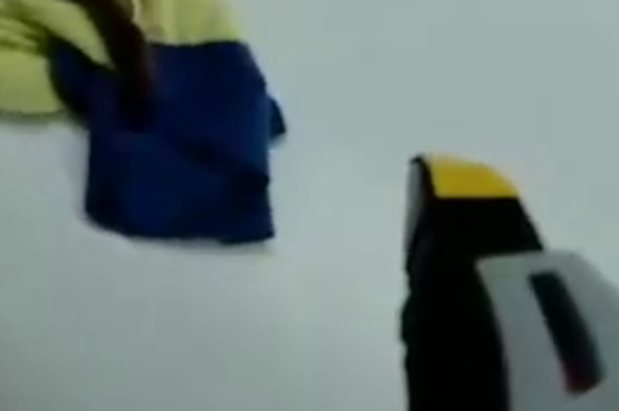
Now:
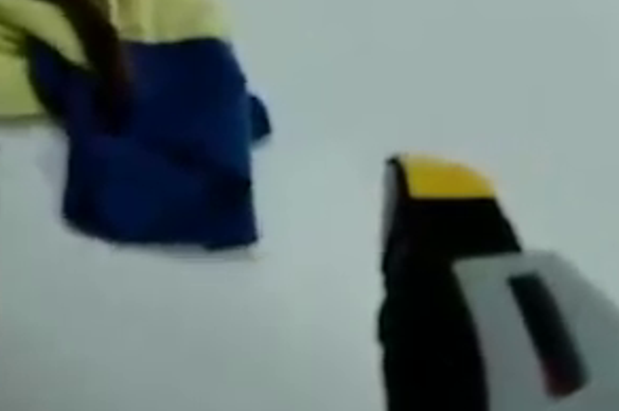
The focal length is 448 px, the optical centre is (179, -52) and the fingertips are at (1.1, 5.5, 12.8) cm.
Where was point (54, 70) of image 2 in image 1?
[76, 69]
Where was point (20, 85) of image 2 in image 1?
[41, 83]
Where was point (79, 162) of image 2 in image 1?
[101, 158]
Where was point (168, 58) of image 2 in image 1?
[189, 59]
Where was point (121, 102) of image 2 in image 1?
[145, 101]
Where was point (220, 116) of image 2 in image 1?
[240, 116]
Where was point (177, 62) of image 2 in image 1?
[198, 63]
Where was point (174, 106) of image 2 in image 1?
[195, 106]
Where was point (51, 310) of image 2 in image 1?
[69, 303]
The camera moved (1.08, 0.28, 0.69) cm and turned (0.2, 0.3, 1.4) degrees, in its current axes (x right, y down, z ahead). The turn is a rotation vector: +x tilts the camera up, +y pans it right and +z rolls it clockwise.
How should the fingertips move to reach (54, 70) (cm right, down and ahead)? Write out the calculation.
Same point in image 1: (76, 69)
Lens distortion: too large to triangulate
Depth by eye: about 22.5 cm
Right of the camera: about -6.7 cm
Down from the camera: about 6.5 cm
Offset = (right, down, depth) - fingertips = (-6.7, 6.5, 22.5) - (1.1, 5.5, 12.8) = (-7.8, 1.0, 9.7) cm
Between the fingers? no
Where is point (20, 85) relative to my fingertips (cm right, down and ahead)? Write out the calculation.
Same point in image 1: (41, 83)
Lens distortion: too large to triangulate
Depth by eye: about 23.1 cm
Right of the camera: about -8.9 cm
Down from the camera: about 7.7 cm
Offset = (right, down, depth) - fingertips = (-8.9, 7.7, 23.1) - (1.1, 5.5, 12.8) = (-10.0, 2.2, 10.3) cm
Between the fingers? no
